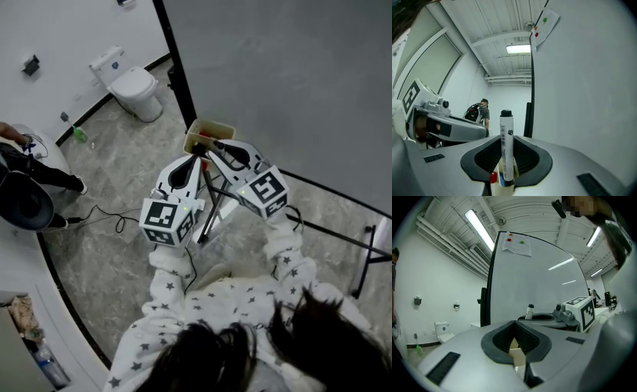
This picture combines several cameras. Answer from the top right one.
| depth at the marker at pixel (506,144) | 0.08 m |
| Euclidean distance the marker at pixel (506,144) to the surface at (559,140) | 0.11 m |
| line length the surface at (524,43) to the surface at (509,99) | 1.72 m |
